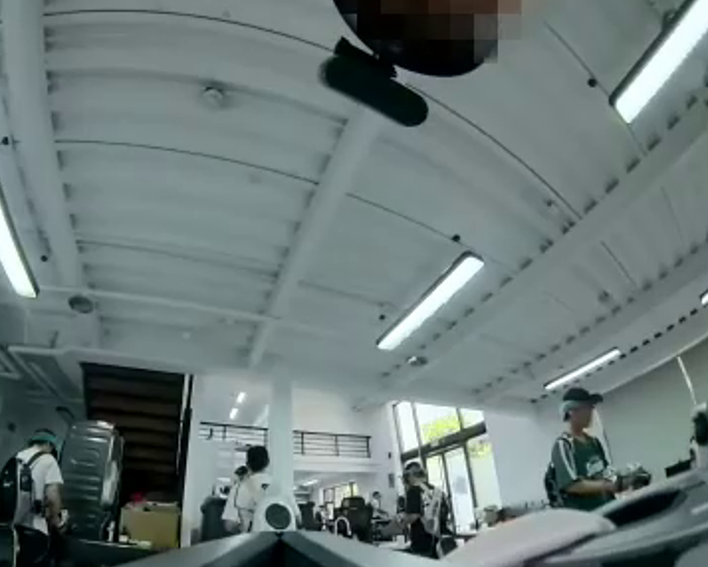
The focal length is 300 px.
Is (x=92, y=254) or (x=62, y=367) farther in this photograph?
(x=62, y=367)

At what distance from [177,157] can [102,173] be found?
19.12 inches

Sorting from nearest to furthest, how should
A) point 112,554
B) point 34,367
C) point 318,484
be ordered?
point 112,554 → point 34,367 → point 318,484

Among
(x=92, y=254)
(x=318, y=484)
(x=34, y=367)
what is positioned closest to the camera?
(x=92, y=254)

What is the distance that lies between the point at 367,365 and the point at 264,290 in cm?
180.6

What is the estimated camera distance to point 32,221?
139.7 centimetres

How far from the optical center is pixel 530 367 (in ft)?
13.659

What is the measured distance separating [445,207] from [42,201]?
2.576 meters

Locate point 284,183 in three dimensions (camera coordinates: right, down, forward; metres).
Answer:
(-0.394, -0.620, 1.840)

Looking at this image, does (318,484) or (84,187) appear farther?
(318,484)

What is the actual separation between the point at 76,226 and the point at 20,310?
1.328 metres

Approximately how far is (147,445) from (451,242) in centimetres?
404.5

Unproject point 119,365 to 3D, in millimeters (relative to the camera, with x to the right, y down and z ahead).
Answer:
(-2489, 757, 2496)

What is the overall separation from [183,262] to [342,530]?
295.2 cm

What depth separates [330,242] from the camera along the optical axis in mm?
2235

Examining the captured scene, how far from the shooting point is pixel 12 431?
1916 millimetres

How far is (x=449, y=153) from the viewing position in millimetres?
1887

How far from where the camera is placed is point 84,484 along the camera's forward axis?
1496 mm

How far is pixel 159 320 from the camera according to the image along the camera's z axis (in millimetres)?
2445

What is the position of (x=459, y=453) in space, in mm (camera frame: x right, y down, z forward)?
(2315, 3259, 5527)

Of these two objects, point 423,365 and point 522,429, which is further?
point 522,429

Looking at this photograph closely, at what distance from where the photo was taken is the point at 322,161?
1796mm

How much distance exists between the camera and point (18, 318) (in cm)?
179.9
